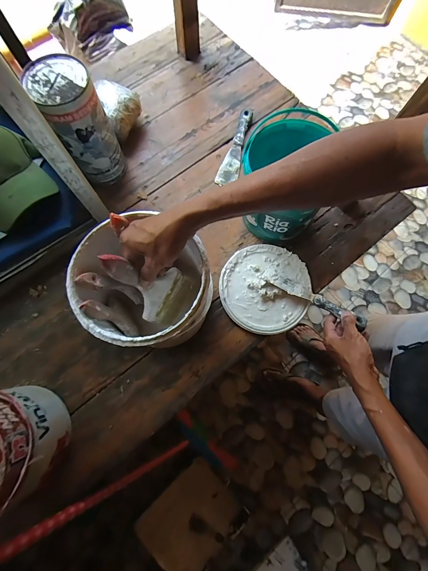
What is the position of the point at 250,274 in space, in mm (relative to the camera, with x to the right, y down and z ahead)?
(76, -23, 541)

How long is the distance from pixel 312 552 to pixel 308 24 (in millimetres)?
3029

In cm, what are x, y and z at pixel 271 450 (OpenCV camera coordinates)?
(24.7, 70.4, 112.9)

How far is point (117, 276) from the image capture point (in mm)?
337

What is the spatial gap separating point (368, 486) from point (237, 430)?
58.4 cm

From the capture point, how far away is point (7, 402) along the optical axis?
380mm

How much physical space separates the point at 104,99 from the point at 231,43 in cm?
40.4

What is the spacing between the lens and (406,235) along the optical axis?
1.406 meters

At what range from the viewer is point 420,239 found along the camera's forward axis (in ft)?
4.628

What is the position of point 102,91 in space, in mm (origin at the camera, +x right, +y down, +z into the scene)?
(-240, -416, 567)

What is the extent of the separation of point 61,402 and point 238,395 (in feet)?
2.763

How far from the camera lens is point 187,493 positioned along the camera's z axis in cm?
108.8

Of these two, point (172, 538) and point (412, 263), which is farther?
point (412, 263)

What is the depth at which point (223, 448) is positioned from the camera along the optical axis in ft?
3.697

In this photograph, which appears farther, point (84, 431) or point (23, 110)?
point (84, 431)

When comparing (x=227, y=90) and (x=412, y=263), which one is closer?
(x=227, y=90)

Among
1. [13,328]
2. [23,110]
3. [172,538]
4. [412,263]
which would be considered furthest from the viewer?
[412,263]

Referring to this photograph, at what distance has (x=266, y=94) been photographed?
0.666m

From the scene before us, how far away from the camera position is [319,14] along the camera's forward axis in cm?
179.0

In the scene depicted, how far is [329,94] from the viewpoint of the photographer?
5.309ft

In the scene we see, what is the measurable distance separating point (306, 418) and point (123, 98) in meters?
1.280

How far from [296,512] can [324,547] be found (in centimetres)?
15.3

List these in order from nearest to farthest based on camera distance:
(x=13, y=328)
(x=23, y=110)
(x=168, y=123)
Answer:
1. (x=23, y=110)
2. (x=13, y=328)
3. (x=168, y=123)
